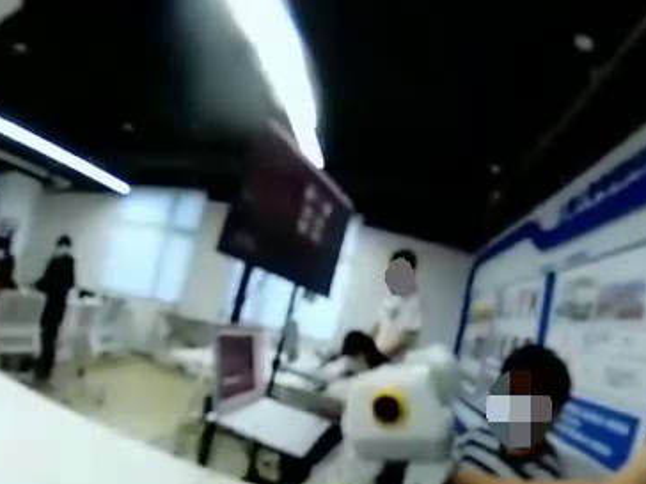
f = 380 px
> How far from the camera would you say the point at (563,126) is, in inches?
It's roughly 79.0 in from the lens.
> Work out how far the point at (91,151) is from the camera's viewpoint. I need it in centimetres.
Its depth is about 425.9 cm.
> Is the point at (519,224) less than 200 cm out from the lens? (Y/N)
N
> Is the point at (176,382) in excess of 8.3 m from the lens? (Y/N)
N
